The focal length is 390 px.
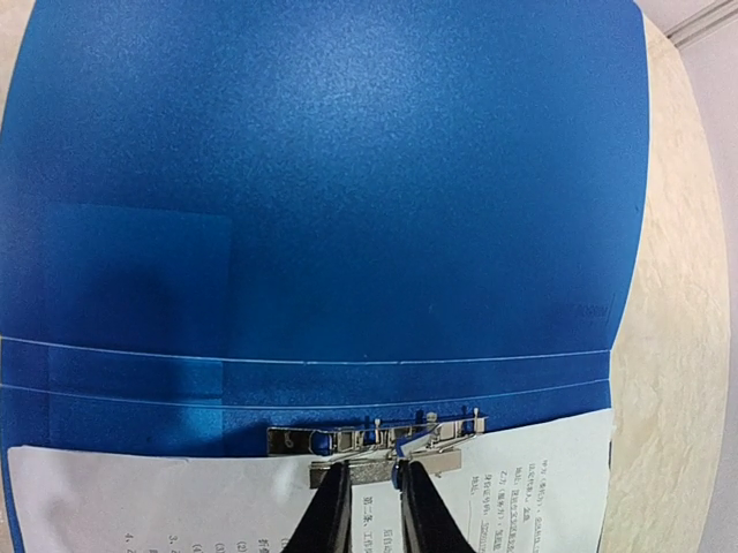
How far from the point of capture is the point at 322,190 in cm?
13.8

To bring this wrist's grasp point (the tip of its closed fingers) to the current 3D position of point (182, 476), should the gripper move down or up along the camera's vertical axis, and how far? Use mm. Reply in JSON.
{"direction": "down", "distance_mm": 21}

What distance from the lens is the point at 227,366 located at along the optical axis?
0.444ft

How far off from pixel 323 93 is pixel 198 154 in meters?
0.049

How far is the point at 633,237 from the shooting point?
0.645 ft

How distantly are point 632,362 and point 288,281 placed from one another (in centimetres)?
23.7

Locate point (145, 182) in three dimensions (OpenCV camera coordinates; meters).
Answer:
(-0.076, -0.031, 0.116)

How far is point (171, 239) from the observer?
0.401 ft

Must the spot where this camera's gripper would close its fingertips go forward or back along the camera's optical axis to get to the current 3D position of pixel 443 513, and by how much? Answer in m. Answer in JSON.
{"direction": "back", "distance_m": 0.026}

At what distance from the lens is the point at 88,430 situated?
0.364 feet

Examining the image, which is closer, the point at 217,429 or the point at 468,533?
the point at 217,429

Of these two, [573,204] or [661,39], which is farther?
[661,39]

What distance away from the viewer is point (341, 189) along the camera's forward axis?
0.141 metres

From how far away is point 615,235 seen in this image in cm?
19.1

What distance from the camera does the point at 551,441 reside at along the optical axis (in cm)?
17.8

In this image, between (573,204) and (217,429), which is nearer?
(217,429)

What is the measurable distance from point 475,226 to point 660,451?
0.845 feet

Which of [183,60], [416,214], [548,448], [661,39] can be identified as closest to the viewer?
[183,60]

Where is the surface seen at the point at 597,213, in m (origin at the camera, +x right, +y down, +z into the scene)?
(0.121, -0.033, 0.184)

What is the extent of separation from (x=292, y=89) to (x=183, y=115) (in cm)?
3.9

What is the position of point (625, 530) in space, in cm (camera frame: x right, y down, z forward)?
(19.2, 19.3, 21.0)

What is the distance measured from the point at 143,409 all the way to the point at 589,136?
9.31 inches

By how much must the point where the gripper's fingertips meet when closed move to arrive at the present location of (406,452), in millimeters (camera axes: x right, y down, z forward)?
(13, 21, 58)

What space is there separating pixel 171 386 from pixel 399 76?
0.472ft

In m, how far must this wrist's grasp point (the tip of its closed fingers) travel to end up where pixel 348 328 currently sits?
0.067

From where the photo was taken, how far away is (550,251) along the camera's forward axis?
0.178m

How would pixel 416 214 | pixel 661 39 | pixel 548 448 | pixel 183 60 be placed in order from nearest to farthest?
pixel 183 60, pixel 416 214, pixel 548 448, pixel 661 39
